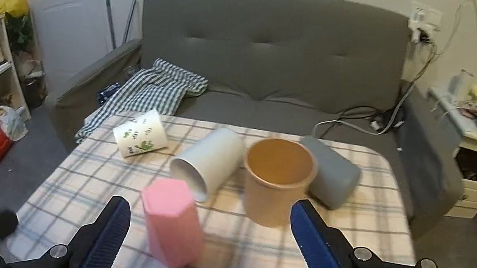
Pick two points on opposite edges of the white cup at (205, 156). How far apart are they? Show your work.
True size ≈ 6.4 cm
Opposite edges: (194, 144), (227, 178)
Apparent size = √((227 − 194)² + (178 − 144)²) = 47 px
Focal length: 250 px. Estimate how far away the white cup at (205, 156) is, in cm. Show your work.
Distance from the camera = focal length × true size ÷ apparent size = 250 × 6.4 ÷ 47 = 34.0 cm
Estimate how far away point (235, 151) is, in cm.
35.2
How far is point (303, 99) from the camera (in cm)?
95.7
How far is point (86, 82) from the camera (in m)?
0.901
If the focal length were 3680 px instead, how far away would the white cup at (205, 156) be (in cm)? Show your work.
Distance from the camera = focal length × true size ÷ apparent size = 3680 × 6.4 ÷ 47 = 501.1 cm
